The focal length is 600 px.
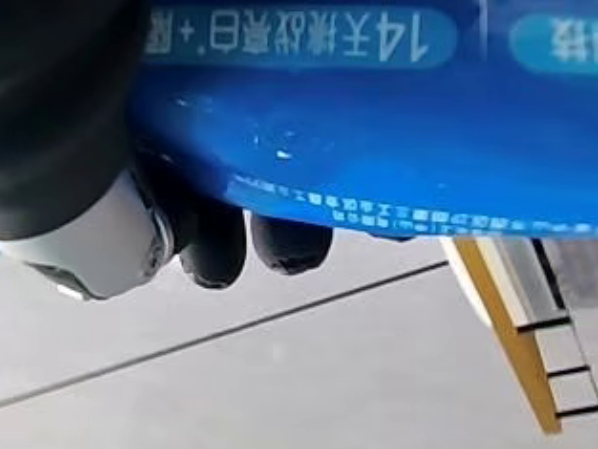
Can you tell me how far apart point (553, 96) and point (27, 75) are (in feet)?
0.201

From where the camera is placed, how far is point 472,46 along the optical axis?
7.9cm

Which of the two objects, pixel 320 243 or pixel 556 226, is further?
pixel 320 243

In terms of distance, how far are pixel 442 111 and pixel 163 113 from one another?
0.040m

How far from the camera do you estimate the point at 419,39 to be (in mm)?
80

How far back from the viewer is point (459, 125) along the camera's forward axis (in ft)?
0.260

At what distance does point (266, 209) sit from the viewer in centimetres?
10.0

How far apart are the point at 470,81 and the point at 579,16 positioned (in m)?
0.015

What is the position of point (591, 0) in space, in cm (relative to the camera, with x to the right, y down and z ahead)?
(3.6, -2.8, 7.9)

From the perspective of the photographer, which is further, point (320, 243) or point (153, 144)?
point (320, 243)

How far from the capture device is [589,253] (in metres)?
0.594

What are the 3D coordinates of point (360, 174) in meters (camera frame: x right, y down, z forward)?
(0.009, -0.007, 0.087)

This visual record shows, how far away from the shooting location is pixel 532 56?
7.8 centimetres

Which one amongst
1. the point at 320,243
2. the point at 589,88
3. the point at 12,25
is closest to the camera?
the point at 12,25

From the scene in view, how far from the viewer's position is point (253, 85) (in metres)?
0.084

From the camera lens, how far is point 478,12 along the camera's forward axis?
80 millimetres

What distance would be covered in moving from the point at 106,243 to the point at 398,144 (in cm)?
5.0

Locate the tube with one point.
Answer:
(503, 90)
